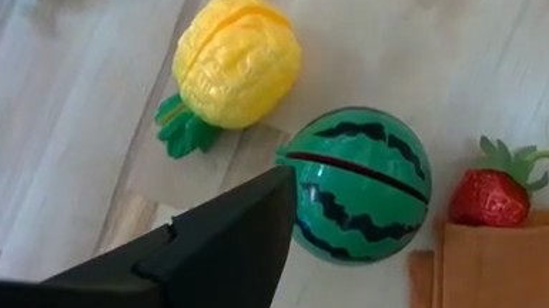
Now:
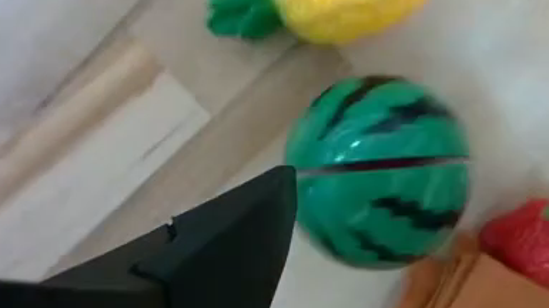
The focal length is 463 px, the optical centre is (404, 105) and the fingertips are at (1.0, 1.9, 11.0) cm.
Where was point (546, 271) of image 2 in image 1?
[499, 211]
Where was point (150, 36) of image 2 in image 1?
[140, 185]
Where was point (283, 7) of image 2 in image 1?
[201, 113]
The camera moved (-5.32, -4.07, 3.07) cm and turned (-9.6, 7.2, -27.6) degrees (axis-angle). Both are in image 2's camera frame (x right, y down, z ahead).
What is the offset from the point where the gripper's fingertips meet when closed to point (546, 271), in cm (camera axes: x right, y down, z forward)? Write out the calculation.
Same point in image 1: (499, 211)
Lens distortion: small
Without the rotation = (499, 211) rotated by (9.6, -7.2, 27.6) degrees = (401, 151)
Shift in x = 401 − 546 = -145 px
Pixels from centre = 401 − 404 = -3 px
Depth = (focal length × move right − pixels from centre × move ahead) / shift = (463 × (-5.32) − (-3) × 3.07) / (-145) = (-2463.16 − (-9.21)) / (-145) = -2453.95 / (-145) = 16.9 cm
Right of the camera = (x − centre x) × depth / focal length = (546 − 404) × 16.9 / 463 = 5.2 cm
Down from the camera = (y − centre y) × depth / focal length = (271 − 105) × 16.9 / 463 = 6.1 cm
From the fingertips = (right, down, depth) − fingertips = (5.2, 6.1, 16.9) − (1.0, 1.9, 11.0) = (4.2, 4.2, 5.9) cm
Would closing now pinch that exact spot? no
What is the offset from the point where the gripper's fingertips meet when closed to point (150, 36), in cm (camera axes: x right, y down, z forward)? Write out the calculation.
Same point in image 1: (140, 185)
Lens distortion: small
Without the rotation = (140, 185) rotated by (9.6, -7.2, 27.6) degrees = (67, -45)
Shift in x = 67 − 150 = -83 px
Pixels from centre = 67 − 404 = -337 px
Depth = (focal length × move right − pixels from centre × move ahead) / shift = (463 × (-5.32) − (-337) × 3.07) / (-83) = (-2463.16 − (-1034.59)) / (-83) = -1428.57 / (-83) = 17.2 cm
Right of the camera = (x − centre x) × depth / focal length = (150 − 404) × 17.2 / 463 = -9.4 cm
Down from the camera = (y − centre y) × depth / focal length = (36 − 105) × 17.2 / 463 = -2.6 cm
From the fingertips = (right, down, depth) − fingertips = (-9.4, -2.6, 17.2) − (1.0, 1.9, 11.0) = (-10.4, -4.5, 6.2) cm
Would closing now pinch that exact spot? no
